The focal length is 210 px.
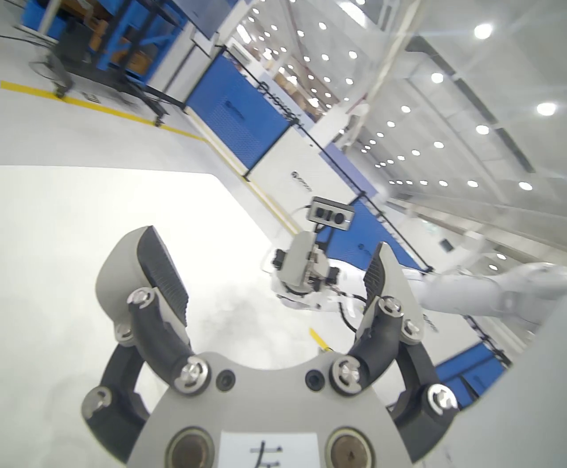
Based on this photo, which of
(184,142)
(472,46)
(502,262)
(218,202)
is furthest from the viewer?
(502,262)

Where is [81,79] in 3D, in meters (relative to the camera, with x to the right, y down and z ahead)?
(-1.752, -1.400, 1.739)

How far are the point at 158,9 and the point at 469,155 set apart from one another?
585.4 cm

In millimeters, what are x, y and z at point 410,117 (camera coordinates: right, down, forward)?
(3231, -2783, 4868)

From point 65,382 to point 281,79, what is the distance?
291.46 inches

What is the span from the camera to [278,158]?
323.1cm

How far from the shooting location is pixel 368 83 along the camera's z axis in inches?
192.69

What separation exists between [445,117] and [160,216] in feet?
19.155

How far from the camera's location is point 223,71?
301.4 centimetres

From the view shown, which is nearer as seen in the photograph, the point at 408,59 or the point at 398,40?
the point at 398,40

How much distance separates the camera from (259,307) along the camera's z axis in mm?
491

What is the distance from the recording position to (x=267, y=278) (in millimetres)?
597

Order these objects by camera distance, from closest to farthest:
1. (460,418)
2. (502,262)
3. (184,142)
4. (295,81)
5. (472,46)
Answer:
1. (460,418)
2. (184,142)
3. (472,46)
4. (502,262)
5. (295,81)

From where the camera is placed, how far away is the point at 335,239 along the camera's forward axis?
10.985ft

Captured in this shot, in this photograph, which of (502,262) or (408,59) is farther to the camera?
(502,262)

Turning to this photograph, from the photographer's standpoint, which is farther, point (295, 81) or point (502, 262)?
point (295, 81)

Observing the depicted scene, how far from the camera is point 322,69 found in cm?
547.9

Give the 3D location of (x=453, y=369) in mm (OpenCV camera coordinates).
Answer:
(3104, 2351, 3441)

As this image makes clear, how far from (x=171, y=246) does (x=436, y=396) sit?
1.401ft

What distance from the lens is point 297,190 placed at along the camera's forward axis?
10.836ft

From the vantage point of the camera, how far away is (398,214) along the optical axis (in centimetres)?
596.8

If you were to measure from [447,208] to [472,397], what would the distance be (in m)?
5.789

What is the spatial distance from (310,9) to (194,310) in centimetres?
637.2
